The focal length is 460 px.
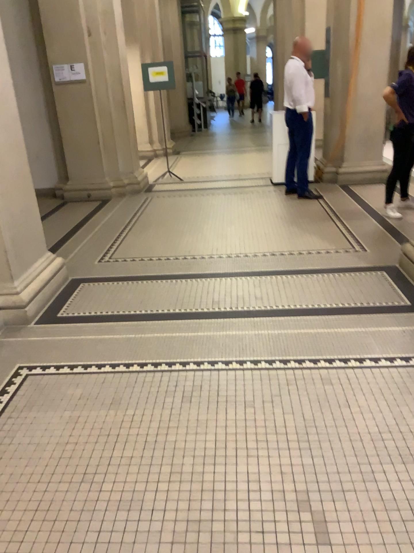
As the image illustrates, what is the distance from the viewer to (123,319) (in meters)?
3.05

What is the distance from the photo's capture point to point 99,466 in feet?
6.19

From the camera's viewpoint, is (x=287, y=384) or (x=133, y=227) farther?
(x=133, y=227)

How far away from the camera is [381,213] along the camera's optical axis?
4.70 m

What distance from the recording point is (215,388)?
2.30 m

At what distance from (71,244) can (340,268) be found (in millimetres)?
2507

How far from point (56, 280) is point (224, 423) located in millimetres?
2066

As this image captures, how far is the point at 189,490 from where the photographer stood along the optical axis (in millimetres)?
1752

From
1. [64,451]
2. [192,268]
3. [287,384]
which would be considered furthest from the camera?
[192,268]

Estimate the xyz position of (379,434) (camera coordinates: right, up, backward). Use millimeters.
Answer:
(734, -692, -1948)

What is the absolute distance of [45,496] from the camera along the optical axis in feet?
5.81

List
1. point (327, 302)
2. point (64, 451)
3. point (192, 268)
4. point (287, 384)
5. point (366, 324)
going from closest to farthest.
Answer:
point (64, 451) → point (287, 384) → point (366, 324) → point (327, 302) → point (192, 268)

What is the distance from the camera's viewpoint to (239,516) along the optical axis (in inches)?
64.6

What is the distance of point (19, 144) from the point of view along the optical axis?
3.22 m

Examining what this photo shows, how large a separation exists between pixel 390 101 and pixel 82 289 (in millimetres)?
3576

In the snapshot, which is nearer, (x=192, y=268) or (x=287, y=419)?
(x=287, y=419)

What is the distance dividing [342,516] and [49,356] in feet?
5.87

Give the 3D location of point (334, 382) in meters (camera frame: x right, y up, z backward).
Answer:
(0.63, -0.55, -2.27)

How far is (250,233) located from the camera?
176 inches

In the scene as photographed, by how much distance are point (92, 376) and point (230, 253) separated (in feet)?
6.23

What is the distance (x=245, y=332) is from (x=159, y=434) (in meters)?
0.94

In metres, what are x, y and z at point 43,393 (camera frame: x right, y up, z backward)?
(-0.84, -0.63, -2.37)

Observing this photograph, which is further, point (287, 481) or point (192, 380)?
point (192, 380)
